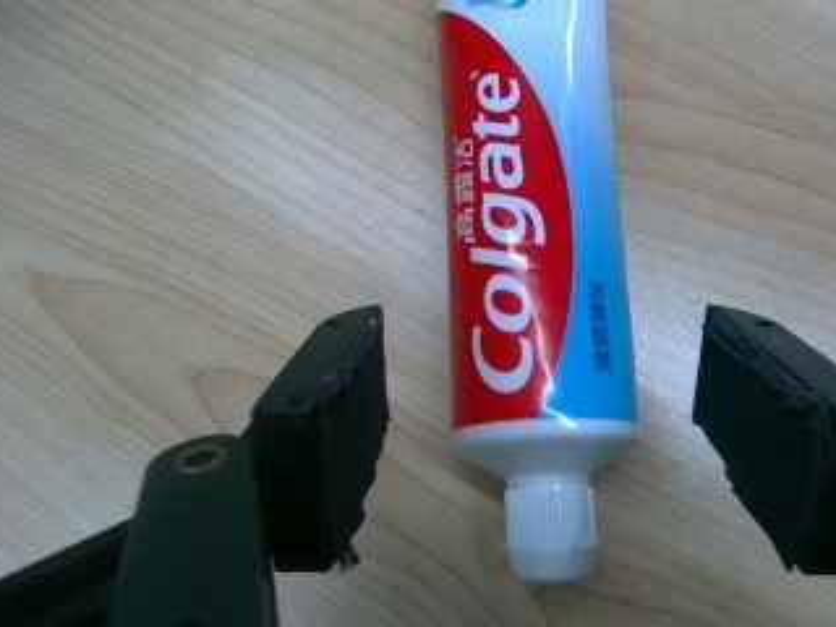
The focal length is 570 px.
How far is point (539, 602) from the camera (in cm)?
12.8
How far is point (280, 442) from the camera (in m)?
0.069
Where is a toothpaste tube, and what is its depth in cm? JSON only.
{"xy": [542, 330], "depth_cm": 10.9}
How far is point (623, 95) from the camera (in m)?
0.157
